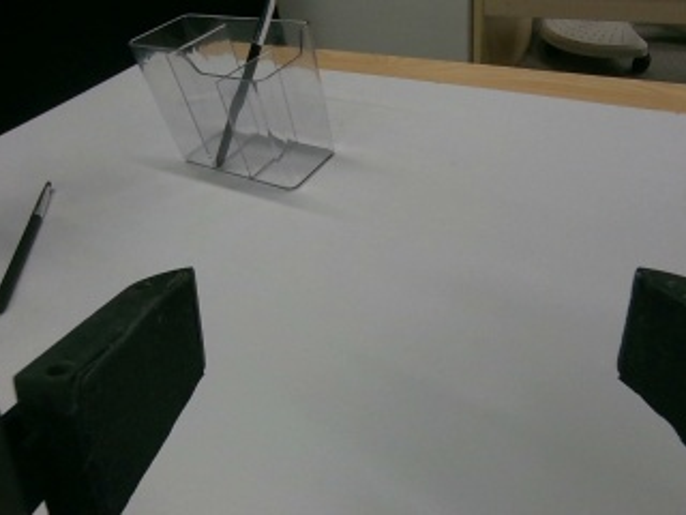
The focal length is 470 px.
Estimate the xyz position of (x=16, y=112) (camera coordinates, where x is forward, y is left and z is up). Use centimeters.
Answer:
(107.2, 72.8, 32.3)

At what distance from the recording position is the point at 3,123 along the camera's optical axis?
105.8 cm

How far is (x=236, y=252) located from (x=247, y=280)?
2.9 cm

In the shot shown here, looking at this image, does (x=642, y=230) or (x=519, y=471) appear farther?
(x=642, y=230)

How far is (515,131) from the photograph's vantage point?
35.9 centimetres

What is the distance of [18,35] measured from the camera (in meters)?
1.03

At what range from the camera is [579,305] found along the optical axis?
23.2 cm

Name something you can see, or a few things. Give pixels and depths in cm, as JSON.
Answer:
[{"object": "holder", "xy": [245, 106], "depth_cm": 31.2}, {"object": "loose brush", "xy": [20, 252], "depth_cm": 34.5}]

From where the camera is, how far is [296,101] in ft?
1.06

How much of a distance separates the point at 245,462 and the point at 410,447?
0.238 feet

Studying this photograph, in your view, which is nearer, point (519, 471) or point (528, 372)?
point (519, 471)

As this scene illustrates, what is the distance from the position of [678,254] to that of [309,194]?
0.771 ft

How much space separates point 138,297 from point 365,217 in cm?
24.1

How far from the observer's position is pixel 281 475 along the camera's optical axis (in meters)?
0.20

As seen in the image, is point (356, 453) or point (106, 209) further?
point (106, 209)

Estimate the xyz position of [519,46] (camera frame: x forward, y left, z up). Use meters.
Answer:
(1.756, -0.684, 0.816)

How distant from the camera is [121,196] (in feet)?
1.27

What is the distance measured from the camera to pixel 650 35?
5.834 ft
